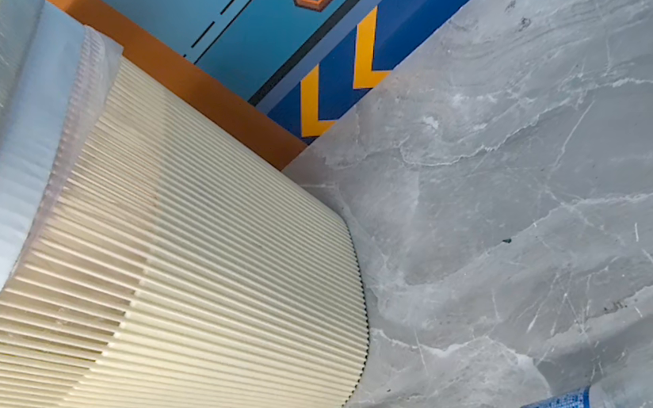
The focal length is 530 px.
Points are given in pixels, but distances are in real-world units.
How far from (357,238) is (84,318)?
0.255 metres

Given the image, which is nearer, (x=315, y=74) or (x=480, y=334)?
(x=480, y=334)

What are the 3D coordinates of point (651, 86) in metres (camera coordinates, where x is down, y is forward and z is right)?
(-0.075, 0.338, 0.222)

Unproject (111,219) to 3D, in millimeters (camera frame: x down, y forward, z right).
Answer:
(8, 300, -109)

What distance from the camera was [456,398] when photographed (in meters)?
0.357

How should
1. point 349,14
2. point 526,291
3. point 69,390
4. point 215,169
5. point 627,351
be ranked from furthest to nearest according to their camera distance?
1. point 349,14
2. point 215,169
3. point 526,291
4. point 69,390
5. point 627,351

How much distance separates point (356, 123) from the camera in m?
0.572

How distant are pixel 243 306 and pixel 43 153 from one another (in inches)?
5.33

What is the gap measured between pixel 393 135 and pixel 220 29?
0.616 ft

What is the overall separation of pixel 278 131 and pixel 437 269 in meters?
0.283

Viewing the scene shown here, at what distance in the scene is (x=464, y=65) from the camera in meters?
0.482

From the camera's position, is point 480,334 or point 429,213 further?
point 429,213

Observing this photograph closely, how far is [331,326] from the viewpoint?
40.6 cm

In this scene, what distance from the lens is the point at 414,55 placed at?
21.44 inches

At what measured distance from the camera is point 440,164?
0.457m

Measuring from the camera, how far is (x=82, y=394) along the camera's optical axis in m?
0.317

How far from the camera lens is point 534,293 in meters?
0.344

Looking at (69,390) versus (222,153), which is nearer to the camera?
(69,390)

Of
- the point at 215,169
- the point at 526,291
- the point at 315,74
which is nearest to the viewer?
the point at 526,291

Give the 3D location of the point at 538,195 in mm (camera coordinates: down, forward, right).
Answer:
(-6, 371, 155)

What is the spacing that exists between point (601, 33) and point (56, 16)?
36.9 centimetres

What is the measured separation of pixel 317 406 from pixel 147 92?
0.243m

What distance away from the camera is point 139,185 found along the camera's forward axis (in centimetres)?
32.0
